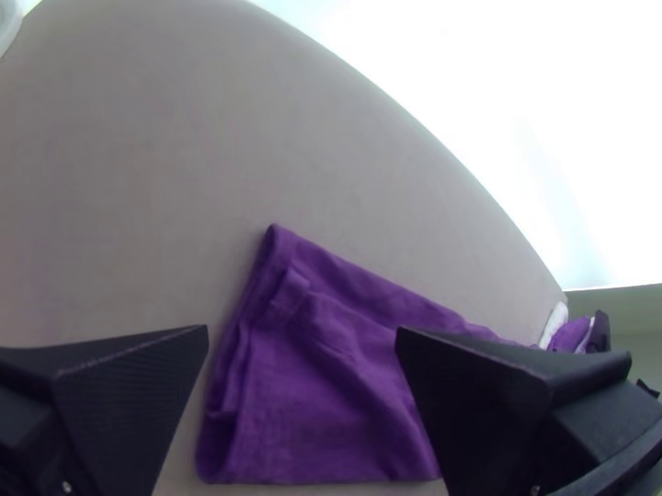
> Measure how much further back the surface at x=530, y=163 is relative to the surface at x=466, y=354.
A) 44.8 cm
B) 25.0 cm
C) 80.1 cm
A
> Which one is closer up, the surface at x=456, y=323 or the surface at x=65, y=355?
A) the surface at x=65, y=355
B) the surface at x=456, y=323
A
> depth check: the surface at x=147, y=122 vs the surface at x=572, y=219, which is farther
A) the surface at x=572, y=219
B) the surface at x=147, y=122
A
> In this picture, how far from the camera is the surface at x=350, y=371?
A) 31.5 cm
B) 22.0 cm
B
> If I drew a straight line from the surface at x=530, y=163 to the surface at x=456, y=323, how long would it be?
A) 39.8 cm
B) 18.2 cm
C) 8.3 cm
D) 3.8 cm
A
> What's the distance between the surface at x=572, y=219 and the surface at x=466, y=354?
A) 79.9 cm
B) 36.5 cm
A
